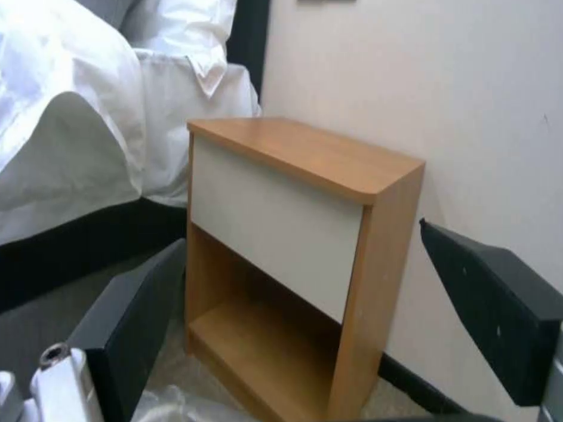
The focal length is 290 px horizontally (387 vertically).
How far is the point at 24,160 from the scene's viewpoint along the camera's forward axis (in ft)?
1.310

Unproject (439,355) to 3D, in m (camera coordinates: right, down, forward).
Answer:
(0.377, 0.259, 0.690)

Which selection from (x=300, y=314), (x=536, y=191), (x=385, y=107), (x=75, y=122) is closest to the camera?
(x=75, y=122)

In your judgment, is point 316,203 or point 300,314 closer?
point 316,203

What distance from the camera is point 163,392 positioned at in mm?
639

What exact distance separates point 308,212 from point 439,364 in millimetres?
497

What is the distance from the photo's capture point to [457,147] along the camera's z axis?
0.605 m

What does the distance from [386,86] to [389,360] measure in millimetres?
525

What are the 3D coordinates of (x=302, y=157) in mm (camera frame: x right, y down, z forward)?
(36, -66, 487)

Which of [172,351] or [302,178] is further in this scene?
[172,351]

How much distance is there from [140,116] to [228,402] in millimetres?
484

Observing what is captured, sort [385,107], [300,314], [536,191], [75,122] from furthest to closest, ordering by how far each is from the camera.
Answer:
[300,314] → [385,107] → [536,191] → [75,122]

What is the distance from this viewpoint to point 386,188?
0.430 metres

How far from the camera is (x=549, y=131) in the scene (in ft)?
1.688

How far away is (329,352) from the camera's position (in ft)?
2.376

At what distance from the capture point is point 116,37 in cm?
49.3

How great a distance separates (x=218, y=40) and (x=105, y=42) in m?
0.340

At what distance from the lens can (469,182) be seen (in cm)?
60.0

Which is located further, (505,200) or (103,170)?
(505,200)

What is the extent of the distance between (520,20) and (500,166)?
0.647 ft

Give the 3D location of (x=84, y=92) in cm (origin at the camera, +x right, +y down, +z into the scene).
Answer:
(-23.3, -10.5, 34.2)

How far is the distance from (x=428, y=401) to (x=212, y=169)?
2.182 feet

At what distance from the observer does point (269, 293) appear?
882 millimetres
